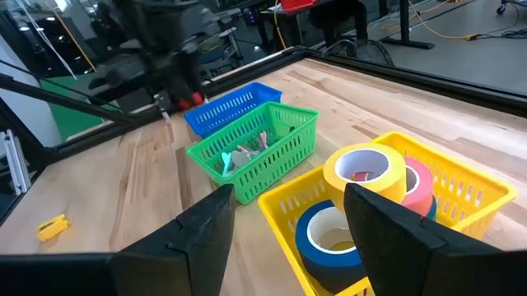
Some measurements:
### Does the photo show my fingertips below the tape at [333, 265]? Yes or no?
No

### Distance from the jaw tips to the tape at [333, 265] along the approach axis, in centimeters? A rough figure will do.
4 cm

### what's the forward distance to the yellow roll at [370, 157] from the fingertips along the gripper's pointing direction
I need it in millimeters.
107 mm

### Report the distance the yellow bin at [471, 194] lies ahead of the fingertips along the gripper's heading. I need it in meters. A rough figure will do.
0.08 m

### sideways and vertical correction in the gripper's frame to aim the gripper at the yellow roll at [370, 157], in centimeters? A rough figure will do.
7 cm right and 3 cm down

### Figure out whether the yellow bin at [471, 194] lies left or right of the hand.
Right

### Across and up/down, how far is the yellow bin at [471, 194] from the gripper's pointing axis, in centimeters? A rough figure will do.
14 cm right and 5 cm down

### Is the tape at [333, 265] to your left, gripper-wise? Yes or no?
No

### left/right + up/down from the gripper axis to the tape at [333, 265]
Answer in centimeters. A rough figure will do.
3 cm right and 8 cm down

